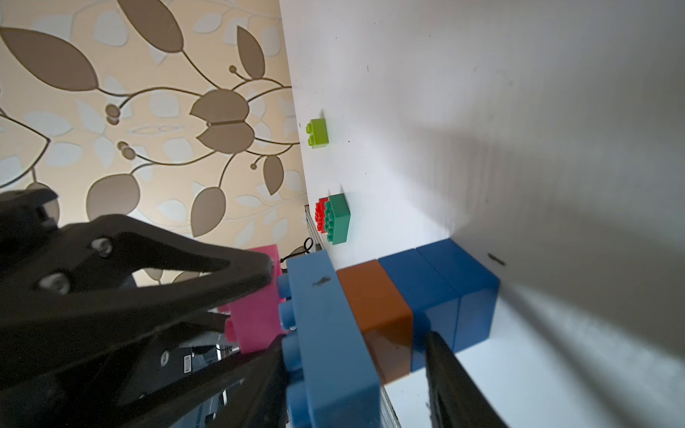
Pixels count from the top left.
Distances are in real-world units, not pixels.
how far apart the spot at pixel column 428, row 210 and the spot at pixel column 100, row 294
Answer:
13.4 cm
which one is more distant the spot at pixel column 100, row 294 or the spot at pixel column 428, row 210
Answer:
the spot at pixel column 428, row 210
Give me the depth of the spot at pixel column 132, row 322.
Answer:
9.1 cm
How far is the spot at pixel column 555, row 163 from where the picture was taken?
Answer:
6.5 cm
quick q: the spot at pixel column 451, row 235 farther from cam than the spot at pixel column 529, row 354?
Answer:
yep
What distance separates the spot at pixel column 529, row 354 from the spot at pixel column 196, row 57?
Answer:
84.6 cm
